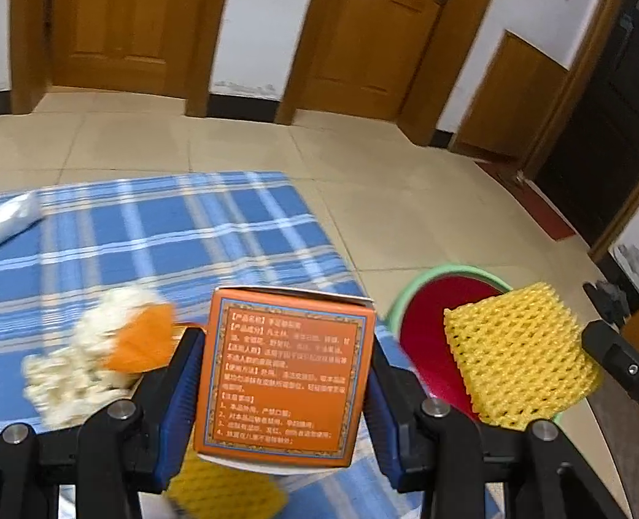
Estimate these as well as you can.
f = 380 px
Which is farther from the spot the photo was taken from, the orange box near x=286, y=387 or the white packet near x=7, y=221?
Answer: the white packet
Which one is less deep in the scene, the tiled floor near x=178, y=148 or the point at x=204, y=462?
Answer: The point at x=204, y=462.
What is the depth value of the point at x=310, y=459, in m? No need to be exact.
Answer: 0.09m.
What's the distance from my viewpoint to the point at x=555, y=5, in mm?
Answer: 1609mm or so.
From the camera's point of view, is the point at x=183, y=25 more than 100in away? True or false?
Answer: False.
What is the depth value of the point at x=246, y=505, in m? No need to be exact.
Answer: It's 0.18m away.
